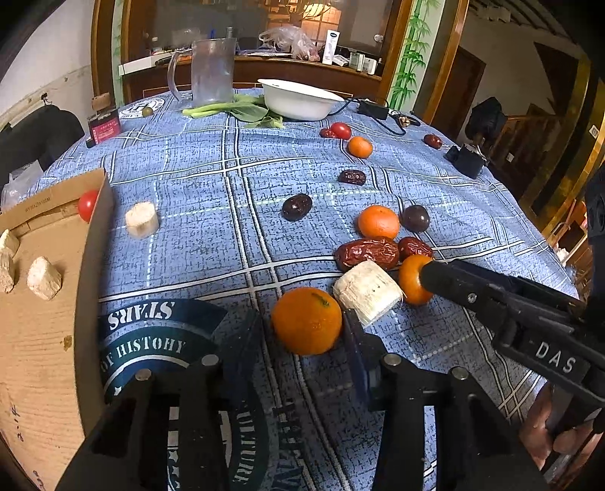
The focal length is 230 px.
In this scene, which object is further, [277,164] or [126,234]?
[277,164]

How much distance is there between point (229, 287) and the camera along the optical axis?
0.138m

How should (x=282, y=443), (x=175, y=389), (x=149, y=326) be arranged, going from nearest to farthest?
1. (x=175, y=389)
2. (x=282, y=443)
3. (x=149, y=326)

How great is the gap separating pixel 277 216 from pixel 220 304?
0.088 m

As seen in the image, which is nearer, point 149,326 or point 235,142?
point 149,326

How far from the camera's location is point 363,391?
0.068 metres

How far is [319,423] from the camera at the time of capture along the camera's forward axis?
9.3cm

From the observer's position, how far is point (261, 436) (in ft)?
0.281

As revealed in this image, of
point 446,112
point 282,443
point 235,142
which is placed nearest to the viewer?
point 282,443

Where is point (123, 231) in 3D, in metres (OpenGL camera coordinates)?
(-0.147, 0.019, -0.151)

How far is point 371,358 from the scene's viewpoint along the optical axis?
0.256 ft

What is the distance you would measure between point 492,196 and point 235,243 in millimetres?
452

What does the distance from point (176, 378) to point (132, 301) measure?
0.267 ft

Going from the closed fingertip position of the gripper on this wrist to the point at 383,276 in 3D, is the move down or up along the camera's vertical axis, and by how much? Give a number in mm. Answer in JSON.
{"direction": "up", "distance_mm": 22}

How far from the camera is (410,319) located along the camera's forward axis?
0.463 feet

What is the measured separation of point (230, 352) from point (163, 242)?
111 millimetres

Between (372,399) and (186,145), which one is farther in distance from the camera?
(186,145)

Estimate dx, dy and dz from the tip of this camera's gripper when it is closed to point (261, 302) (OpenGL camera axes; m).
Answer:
(-0.024, 0.006, -0.004)

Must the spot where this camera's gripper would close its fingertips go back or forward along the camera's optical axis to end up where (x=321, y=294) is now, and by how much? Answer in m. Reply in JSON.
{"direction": "back", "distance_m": 0.018}

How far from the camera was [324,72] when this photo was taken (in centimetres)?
70.2

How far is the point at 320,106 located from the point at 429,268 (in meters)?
0.313

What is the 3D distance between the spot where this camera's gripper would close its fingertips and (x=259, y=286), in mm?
32

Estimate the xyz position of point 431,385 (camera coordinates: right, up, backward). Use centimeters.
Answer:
(4.5, -4.6, -6.2)

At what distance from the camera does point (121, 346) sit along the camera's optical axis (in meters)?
0.098

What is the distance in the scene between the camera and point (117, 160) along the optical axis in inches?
7.78

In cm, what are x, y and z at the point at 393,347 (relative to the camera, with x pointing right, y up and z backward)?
(5.6, -5.7, -12.5)
